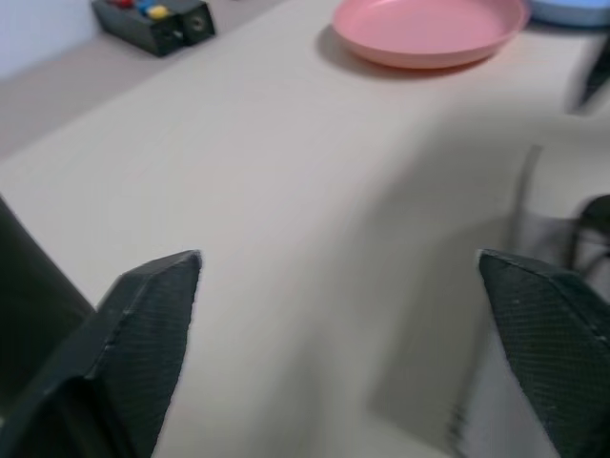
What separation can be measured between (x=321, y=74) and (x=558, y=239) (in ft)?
0.864

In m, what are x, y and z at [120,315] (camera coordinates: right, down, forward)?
(-0.031, 0.014, 0.063)

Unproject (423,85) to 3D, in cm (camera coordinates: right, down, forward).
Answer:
(10.7, -13.2, 33.6)

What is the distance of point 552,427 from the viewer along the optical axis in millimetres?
71

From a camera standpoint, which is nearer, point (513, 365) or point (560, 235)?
point (513, 365)

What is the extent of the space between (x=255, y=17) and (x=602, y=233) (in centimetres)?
47.6

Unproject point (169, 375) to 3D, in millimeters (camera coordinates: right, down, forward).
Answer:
(-28, 30, 76)

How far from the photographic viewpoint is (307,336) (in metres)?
0.191

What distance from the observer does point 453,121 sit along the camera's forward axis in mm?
293

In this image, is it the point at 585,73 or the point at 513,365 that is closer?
the point at 513,365

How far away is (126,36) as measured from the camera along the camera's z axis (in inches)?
19.71

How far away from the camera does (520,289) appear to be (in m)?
0.082

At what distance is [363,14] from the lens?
1.459 feet

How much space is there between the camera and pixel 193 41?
0.465 m

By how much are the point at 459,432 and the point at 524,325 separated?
0.307 feet

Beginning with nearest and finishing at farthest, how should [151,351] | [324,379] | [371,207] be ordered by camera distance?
[151,351] < [324,379] < [371,207]

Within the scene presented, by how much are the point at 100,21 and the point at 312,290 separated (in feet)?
1.817

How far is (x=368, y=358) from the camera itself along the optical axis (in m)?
0.180

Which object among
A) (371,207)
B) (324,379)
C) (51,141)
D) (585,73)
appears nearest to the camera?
(585,73)

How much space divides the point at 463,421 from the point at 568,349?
4.10 inches

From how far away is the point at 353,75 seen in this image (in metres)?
0.364

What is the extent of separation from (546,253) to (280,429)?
0.166m

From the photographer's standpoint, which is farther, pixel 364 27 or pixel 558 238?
pixel 364 27
